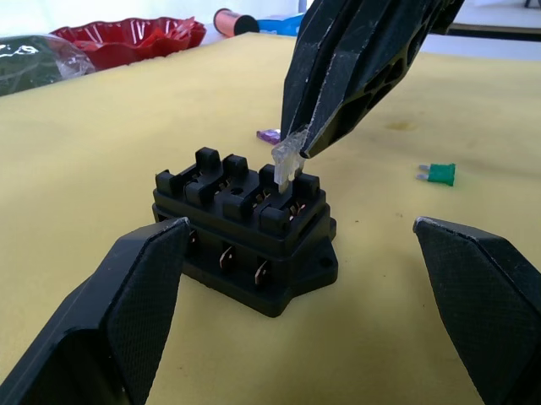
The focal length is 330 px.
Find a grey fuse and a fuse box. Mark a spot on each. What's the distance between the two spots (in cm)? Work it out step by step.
Grey fuse: pixel (286, 157), depth: about 10.5 cm
Fuse box: pixel (246, 236), depth: about 11.6 cm
Difference across the image: about 2.9 cm
Depth difference = 11.6 - 10.5 = 1.1 cm
Total distance = sqrt(difference across the image^2 + depth difference^2) = sqrt(2.9^2 + 1.1^2) = 3.1 cm
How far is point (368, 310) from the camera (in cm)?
11.9
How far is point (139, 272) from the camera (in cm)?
6.7
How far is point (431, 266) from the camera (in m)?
0.094
